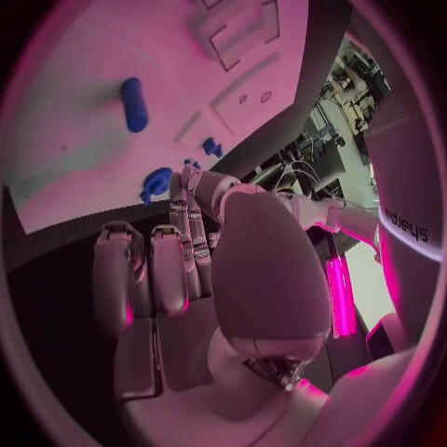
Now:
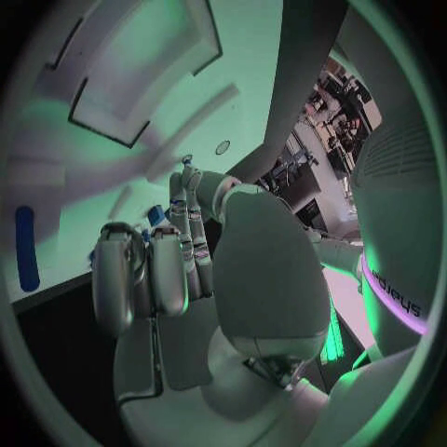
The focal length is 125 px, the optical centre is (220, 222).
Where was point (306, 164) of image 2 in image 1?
[332, 141]
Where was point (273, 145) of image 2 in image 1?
[301, 109]
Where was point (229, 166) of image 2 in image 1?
[267, 118]
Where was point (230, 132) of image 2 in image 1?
[271, 86]
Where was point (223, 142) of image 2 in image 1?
[266, 92]
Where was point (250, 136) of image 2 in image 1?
[283, 94]
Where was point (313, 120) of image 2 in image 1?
[340, 99]
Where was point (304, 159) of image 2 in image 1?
[329, 137]
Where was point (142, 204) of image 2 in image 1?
[202, 132]
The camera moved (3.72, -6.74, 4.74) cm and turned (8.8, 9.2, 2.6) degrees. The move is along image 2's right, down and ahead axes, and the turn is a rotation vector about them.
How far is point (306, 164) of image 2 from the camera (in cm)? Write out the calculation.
In image 1: (332, 141)
Lens distortion: too large to triangulate
Depth ≈ 119.2 cm
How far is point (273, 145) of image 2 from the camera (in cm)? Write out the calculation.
In image 1: (301, 109)
Lens distortion: too large to triangulate
Depth ≈ 30.8 cm
